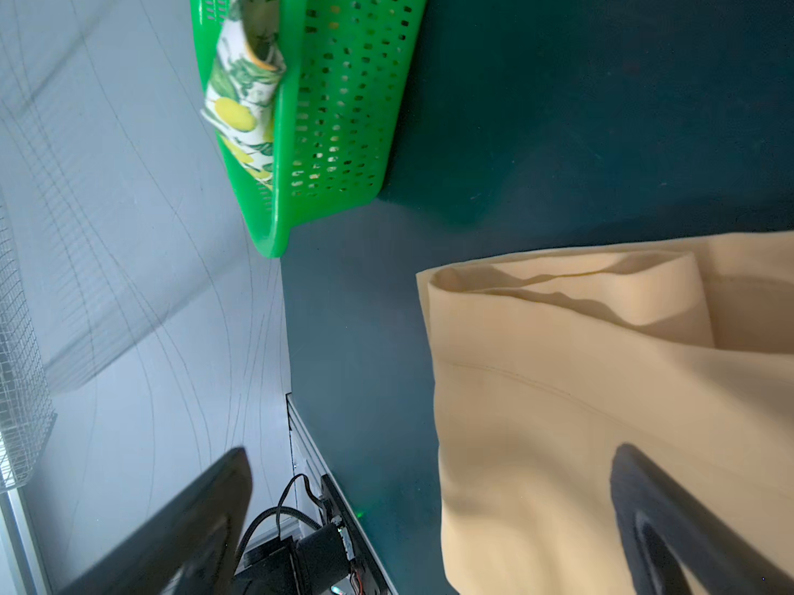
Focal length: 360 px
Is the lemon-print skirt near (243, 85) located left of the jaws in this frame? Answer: yes
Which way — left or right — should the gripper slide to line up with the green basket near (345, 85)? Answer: left
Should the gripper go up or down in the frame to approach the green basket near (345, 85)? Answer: up
